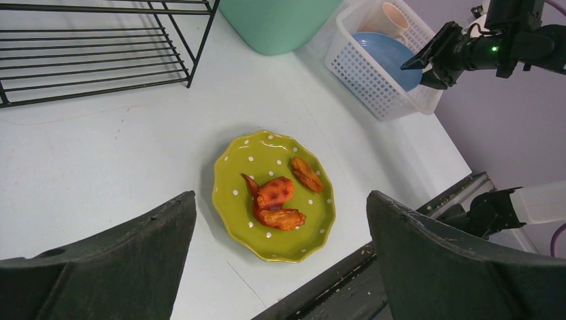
1. please estimate depth for the green dotted plate at column 241, row 215
~39.1 cm
2. For this image, determine the depth of the spot at pixel column 71, row 39.
~38.8 cm
3. Who's farther from the camera here, the spot at pixel column 145, row 278 or the spot at pixel column 47, row 113?
the spot at pixel column 47, row 113
4. How far is the spot at pixel column 162, row 71 beyond the spot at pixel column 500, row 265 as seen from the camera?
~37.7 cm
5. What's the range from the camera to the spot at pixel column 335, row 167?
~52.3 cm
6. Checking: how far is the spot at pixel column 364, row 254 from my camera right now?
~47.3 cm
7. Between the green dotted plate at column 241, row 215 and the spot at pixel column 500, row 265, what's the distance?
~35.2 cm
